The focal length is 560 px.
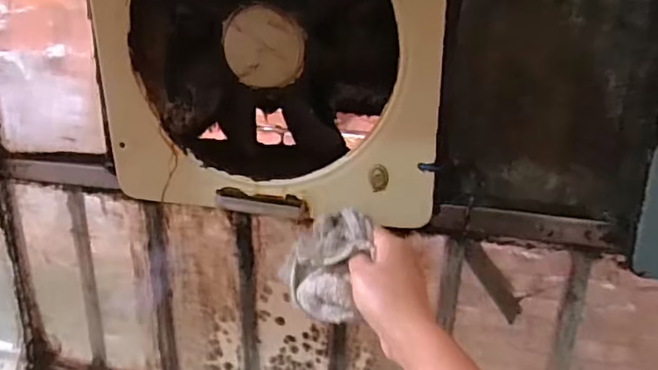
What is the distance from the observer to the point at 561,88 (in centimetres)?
50.8

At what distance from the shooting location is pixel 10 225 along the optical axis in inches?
25.37

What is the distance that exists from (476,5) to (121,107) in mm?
345

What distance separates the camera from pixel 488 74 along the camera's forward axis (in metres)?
0.521

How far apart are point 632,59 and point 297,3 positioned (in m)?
0.282

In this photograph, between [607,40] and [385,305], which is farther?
[607,40]

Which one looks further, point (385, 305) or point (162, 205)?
point (162, 205)

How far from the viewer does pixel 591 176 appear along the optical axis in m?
0.529

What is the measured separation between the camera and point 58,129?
23.56 inches

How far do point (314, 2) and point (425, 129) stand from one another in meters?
0.168

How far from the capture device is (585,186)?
0.536 m

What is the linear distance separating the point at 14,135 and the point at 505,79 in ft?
1.711

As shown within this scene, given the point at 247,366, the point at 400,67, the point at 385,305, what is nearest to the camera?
the point at 385,305

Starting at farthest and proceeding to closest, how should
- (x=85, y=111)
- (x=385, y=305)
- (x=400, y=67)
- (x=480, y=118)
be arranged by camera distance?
(x=85, y=111) → (x=480, y=118) → (x=400, y=67) → (x=385, y=305)

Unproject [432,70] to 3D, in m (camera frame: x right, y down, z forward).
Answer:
(0.083, -0.095, 0.474)

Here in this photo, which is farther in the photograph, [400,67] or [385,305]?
[400,67]

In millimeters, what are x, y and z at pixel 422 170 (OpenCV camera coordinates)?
(79, -14, 511)

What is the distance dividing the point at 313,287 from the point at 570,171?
25.0 cm

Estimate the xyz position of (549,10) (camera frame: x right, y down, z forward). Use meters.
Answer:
(0.178, -0.145, 0.486)

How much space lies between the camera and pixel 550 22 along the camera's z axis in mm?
490

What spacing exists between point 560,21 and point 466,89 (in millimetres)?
92

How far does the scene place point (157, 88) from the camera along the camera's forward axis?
572mm

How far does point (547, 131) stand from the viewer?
0.524 m
